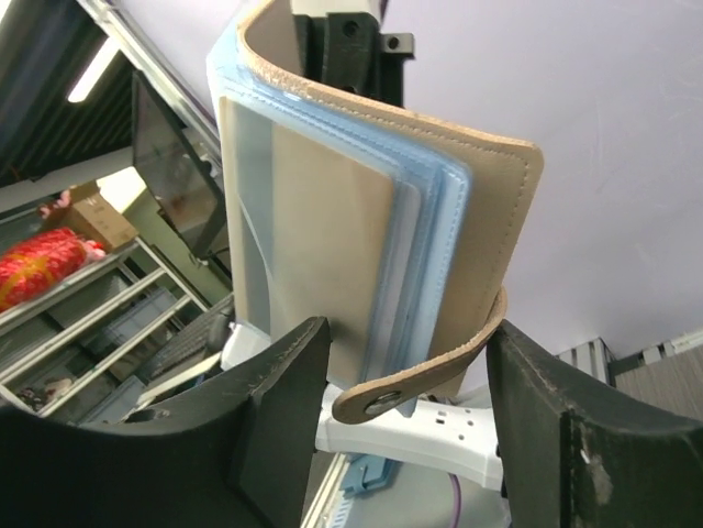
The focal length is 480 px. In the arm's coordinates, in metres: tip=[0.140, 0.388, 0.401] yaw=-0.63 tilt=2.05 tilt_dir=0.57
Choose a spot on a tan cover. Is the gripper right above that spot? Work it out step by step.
Tan cover: at (502, 158)
Where the gripper would land: (404, 327)
Offset right in the picture ≈ 0.049 m
Offset up in the picture ≈ -0.026 m, after correcting for the viewing angle (in raw pixels, the point is above the landing spot)
Picture right, in the arm's axes = (cos(yaw), sin(yaw)) = (cos(-0.63), sin(-0.63)) = (0.808, -0.589)
Picture up, in the arm's axes = (-sin(yaw), cos(yaw)) = (0.589, 0.808)
Move = offset right × picture right + offset up × picture up = 0.049 × (0.808, -0.589) + (-0.026) × (0.589, 0.808) = (0.024, -0.050) m
New position = tip + move = (0.140, 0.388) + (0.024, -0.050) = (0.164, 0.338) m
Length of the move = √(0.024² + (-0.050)²) = 0.055 m
Lined up (within 0.02 m)? 0.055 ≥ 0.02, so no
